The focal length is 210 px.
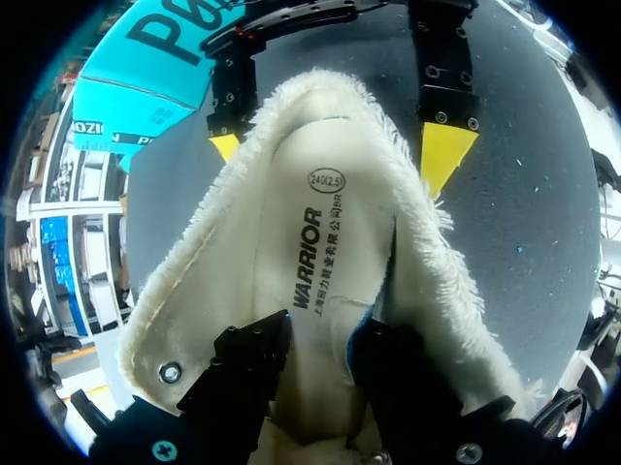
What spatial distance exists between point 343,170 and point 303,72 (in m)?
0.099

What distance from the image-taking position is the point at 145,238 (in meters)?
0.228

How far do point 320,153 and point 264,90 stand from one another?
0.322ft

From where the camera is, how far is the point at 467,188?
3.27 inches

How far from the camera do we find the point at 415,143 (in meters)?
0.092

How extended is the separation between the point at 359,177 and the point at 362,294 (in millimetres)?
50

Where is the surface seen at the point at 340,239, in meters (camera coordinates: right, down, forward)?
(0.010, 0.000, 0.089)

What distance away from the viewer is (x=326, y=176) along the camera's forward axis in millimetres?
87

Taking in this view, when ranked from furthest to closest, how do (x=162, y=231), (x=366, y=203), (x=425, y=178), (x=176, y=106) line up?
(x=162, y=231) > (x=176, y=106) > (x=366, y=203) > (x=425, y=178)

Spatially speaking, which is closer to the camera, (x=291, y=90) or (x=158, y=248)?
(x=291, y=90)

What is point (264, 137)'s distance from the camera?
71mm

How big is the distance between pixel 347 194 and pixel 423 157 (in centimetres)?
3.7

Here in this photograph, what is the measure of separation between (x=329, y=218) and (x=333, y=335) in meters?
0.055

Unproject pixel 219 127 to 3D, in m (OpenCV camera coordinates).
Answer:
(-0.047, -0.054, 0.080)

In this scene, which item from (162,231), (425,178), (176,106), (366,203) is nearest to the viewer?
(425,178)

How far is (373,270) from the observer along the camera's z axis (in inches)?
3.31

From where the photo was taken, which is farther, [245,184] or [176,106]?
[176,106]

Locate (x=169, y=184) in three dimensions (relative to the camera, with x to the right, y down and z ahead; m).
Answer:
(-0.172, -0.063, 0.186)

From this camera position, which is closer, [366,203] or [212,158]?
[366,203]

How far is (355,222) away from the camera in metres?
0.086

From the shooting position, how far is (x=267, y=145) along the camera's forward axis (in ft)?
0.244

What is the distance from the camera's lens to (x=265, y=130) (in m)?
0.070

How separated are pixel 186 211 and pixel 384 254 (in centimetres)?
18.2
